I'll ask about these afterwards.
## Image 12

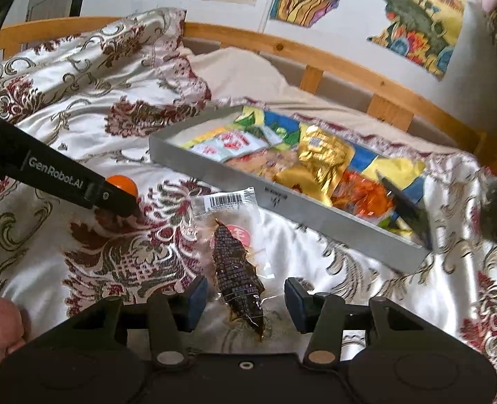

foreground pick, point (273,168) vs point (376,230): point (376,230)
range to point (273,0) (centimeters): 58.8
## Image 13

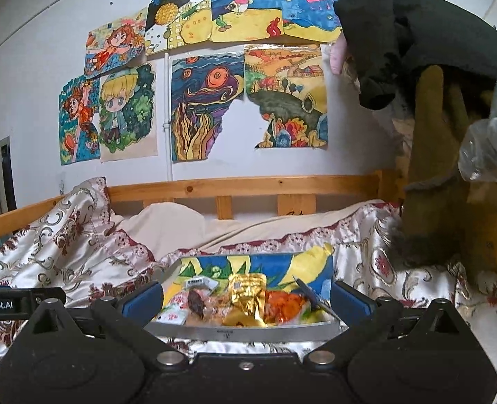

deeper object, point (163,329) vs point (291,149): point (291,149)
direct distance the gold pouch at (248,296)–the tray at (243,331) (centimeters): 6.1
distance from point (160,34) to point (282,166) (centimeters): 65.7
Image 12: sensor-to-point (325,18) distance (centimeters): 56.4
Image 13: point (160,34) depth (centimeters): 75.8
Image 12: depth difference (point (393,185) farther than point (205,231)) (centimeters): 9.6
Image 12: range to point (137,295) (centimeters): 16.7
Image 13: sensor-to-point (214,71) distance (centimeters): 78.9
